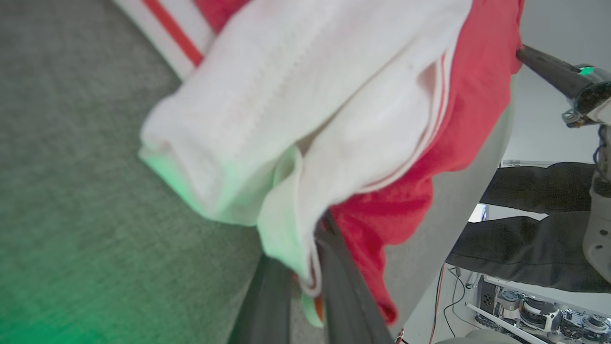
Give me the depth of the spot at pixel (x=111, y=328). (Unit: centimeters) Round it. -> 6 cm
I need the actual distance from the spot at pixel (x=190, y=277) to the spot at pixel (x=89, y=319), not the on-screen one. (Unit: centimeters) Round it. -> 3 cm
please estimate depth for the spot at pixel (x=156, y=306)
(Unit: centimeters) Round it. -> 7 cm
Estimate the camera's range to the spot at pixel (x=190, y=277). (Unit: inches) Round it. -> 3 in
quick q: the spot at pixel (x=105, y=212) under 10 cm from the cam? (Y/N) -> Y
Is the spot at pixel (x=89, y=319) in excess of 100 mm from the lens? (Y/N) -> N
